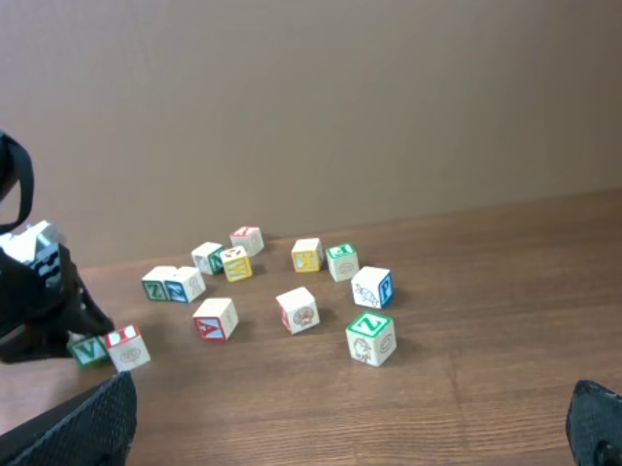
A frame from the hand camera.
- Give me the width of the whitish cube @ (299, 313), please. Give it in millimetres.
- 34 millimetres.
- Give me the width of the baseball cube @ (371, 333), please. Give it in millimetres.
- 38 millimetres.
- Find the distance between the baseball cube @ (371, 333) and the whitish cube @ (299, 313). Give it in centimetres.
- 9 centimetres.
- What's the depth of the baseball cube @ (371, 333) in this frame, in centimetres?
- 37 centimetres.
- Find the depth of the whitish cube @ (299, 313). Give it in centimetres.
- 43 centimetres.
